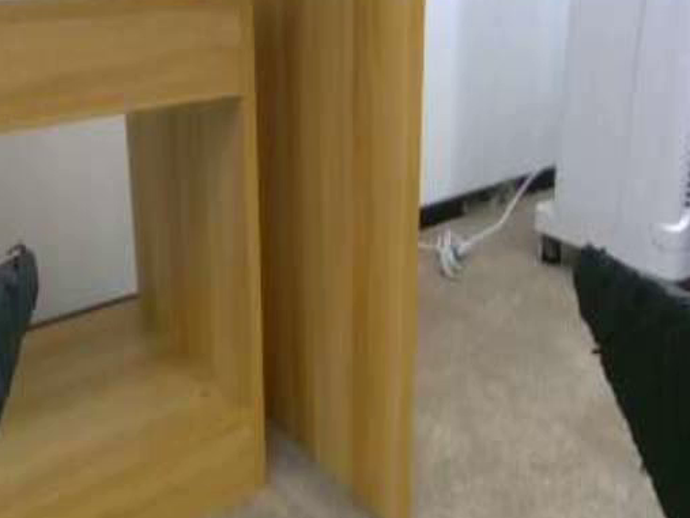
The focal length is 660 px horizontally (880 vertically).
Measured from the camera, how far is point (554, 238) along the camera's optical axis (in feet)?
4.874

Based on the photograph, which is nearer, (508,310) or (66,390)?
(66,390)

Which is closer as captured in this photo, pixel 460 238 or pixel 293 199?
pixel 293 199

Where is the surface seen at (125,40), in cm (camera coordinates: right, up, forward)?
(-21.7, 16.3, 63.2)

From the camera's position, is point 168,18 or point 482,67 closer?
point 168,18

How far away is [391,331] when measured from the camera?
713 mm

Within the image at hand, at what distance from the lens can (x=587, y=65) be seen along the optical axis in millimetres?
1344

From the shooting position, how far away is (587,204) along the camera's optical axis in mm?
1398

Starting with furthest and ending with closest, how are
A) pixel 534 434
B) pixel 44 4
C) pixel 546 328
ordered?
1. pixel 546 328
2. pixel 534 434
3. pixel 44 4

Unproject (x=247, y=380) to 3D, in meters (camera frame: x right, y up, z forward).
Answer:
(-0.122, -0.112, 0.804)

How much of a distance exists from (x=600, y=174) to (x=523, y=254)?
246mm

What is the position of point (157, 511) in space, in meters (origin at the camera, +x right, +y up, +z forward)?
(-0.221, -0.223, 0.749)

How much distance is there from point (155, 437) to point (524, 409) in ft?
1.797

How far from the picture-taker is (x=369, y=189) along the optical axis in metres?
0.703

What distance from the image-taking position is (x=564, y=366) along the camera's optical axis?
1.130 metres

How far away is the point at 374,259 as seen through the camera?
715mm

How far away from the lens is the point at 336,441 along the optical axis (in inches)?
32.64

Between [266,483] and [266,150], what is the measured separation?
323mm

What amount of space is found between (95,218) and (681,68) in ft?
3.391

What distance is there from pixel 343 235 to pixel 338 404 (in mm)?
165

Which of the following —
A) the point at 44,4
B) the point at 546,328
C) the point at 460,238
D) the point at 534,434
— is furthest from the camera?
the point at 460,238

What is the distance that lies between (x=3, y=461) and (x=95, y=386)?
15.9 cm

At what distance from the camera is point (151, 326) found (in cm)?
99.5
